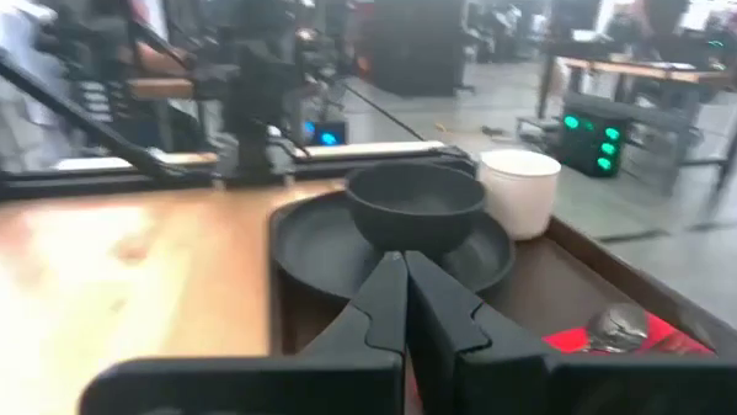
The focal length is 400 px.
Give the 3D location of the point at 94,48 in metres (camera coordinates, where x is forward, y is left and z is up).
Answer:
(1.762, 1.216, 0.704)

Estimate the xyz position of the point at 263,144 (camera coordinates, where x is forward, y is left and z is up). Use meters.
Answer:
(0.628, 0.164, 0.099)

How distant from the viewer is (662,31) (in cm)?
305.8

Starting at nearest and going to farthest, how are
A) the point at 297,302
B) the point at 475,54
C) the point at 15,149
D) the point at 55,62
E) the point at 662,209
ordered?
the point at 297,302 → the point at 15,149 → the point at 55,62 → the point at 662,209 → the point at 475,54

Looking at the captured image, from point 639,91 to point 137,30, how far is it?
3.631 meters

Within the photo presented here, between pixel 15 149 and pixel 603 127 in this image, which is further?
pixel 603 127

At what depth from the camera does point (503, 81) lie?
5.115 meters

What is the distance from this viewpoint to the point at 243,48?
1.467 feet

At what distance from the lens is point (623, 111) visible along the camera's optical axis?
302.2 cm

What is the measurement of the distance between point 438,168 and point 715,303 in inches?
81.52

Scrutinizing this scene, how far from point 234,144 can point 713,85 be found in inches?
131.79

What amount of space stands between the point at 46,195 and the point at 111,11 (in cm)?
161.5

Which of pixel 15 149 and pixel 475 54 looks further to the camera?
pixel 475 54

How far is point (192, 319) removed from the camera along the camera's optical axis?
349 millimetres

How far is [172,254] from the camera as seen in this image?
1.460 ft

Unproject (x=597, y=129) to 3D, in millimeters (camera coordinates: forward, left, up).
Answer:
(3096, -1801, 611)

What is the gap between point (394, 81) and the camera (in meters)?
5.035

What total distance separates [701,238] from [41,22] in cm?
363.8

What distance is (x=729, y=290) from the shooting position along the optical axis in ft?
6.195

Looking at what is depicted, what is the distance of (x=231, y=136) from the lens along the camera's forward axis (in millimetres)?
620

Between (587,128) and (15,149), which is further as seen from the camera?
(587,128)

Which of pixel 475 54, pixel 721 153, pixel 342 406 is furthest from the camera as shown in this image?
pixel 475 54

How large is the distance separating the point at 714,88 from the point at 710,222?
0.942m
